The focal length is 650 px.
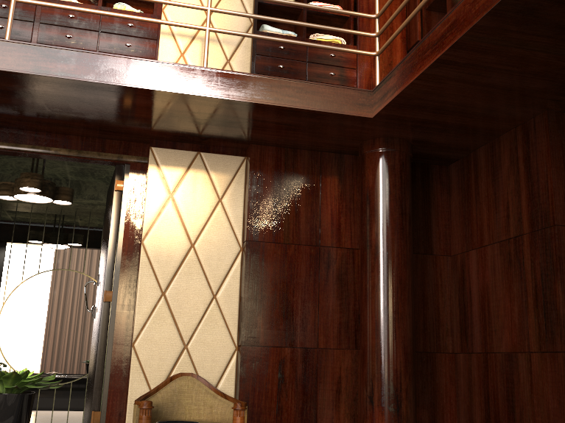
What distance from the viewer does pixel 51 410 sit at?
529cm

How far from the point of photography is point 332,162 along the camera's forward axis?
163 inches

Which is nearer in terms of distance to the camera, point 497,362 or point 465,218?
point 497,362

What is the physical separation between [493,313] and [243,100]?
6.02 ft

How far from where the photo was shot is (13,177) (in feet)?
17.3

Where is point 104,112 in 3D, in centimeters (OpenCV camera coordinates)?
(-98, -55, 359)

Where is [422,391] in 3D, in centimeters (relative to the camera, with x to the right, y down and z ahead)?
(84, 109, 398)

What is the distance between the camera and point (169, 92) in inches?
130

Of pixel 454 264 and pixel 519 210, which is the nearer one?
pixel 519 210

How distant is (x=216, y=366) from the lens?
3792mm

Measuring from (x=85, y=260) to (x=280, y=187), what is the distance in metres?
2.35

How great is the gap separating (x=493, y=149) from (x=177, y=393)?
227 centimetres

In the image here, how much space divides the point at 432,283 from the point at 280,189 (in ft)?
3.71

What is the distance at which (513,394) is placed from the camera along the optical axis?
3.45 m

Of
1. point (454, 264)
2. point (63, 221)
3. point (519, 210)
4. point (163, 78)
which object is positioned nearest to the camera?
point (163, 78)

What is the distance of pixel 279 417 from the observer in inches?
147

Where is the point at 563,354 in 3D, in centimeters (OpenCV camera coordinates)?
(133, 68, 309)

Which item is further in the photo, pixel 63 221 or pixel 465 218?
pixel 63 221

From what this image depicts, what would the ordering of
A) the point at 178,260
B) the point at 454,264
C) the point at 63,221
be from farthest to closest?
1. the point at 63,221
2. the point at 454,264
3. the point at 178,260

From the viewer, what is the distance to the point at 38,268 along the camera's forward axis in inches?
216

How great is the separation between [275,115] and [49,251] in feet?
9.46

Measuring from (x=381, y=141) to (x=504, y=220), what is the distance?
83 centimetres

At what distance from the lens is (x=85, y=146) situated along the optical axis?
4003 millimetres
